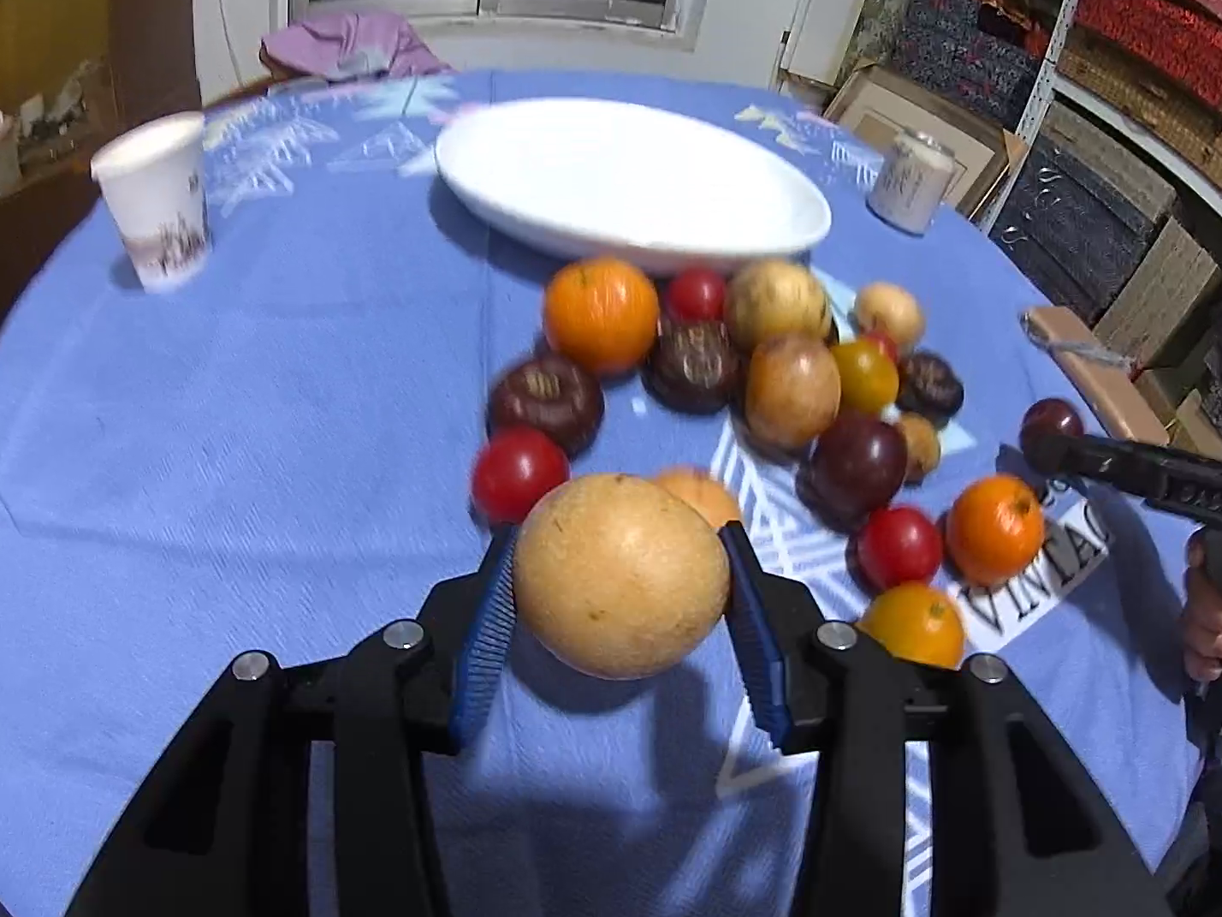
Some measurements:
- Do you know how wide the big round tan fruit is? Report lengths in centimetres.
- About 4.2 centimeters.
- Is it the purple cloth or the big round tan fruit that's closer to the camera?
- The closer one is the big round tan fruit.
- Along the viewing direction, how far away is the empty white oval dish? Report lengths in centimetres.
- That's 34.4 centimeters.
